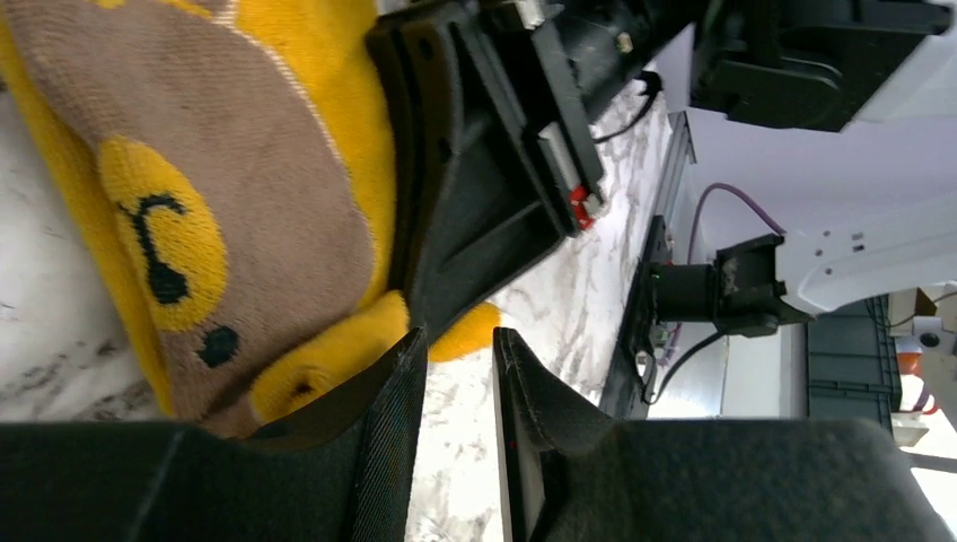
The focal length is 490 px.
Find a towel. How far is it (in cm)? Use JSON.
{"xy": [204, 110], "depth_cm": 13.2}
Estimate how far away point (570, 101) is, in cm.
17.4
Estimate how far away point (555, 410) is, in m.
0.08
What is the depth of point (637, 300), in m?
0.50
